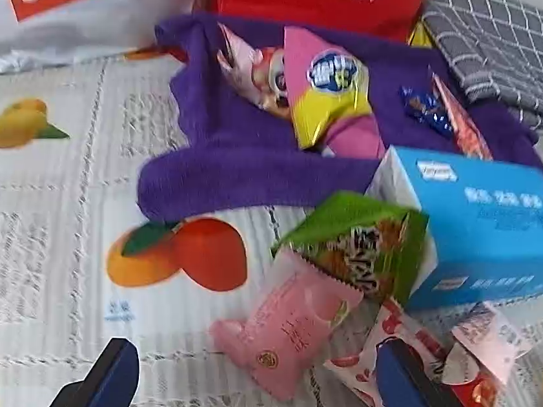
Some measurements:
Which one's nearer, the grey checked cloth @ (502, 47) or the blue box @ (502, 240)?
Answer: the blue box
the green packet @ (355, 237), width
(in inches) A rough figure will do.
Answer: 2 inches
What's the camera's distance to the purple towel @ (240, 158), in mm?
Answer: 235 millimetres
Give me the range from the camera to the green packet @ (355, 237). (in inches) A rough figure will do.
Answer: 8 inches
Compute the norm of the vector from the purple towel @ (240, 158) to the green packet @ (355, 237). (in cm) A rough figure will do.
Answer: 8 centimetres
